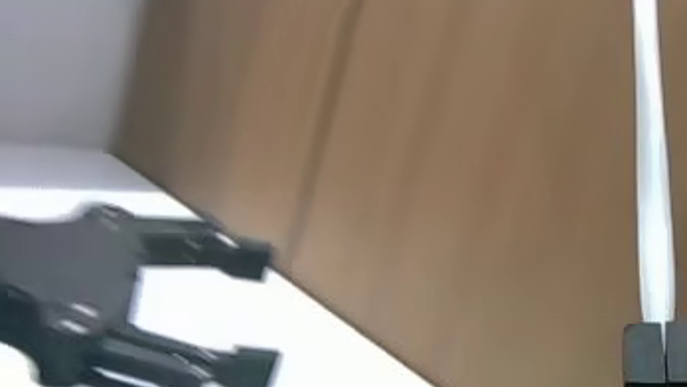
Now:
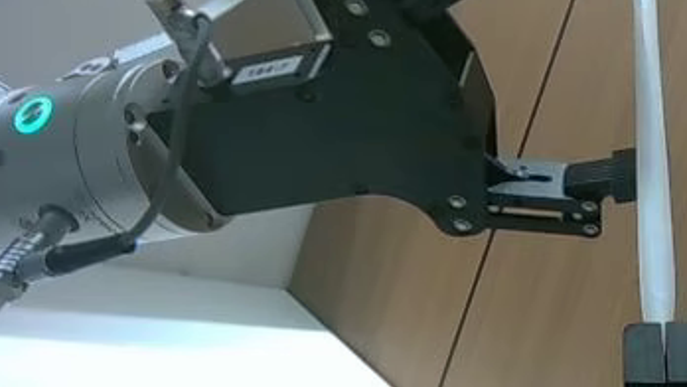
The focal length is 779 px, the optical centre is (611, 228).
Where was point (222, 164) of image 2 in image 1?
out of view
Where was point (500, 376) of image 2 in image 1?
[358, 222]
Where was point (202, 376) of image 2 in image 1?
hidden
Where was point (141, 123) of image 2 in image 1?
out of view
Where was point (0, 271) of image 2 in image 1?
out of view
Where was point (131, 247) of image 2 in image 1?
out of view
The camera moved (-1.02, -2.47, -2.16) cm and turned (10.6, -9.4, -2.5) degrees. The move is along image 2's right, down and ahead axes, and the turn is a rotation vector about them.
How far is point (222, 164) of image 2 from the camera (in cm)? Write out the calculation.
Same point in image 1: out of view, so can't triangulate
Depth ≈ 25.2 cm
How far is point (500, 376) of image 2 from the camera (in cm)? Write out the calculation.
Same point in image 1: (358, 222)
Lens distortion: small
Without the rotation = (358, 222) rotated by (-10.6, 9.4, 2.5) degrees = (488, 357)
Disparity in y = 357 - 376 = -19 px
Pixels from centre = 357 - 228 = 129 px
Depth = (focal length · move down - pixels from centre · move ahead) / disparity = (779 · (-2.47) - 129 · (-2.16)) / (-19) = (-1924.13 - (-278.64)) / (-19) = -1645.49 / (-19) = 86.6 cm
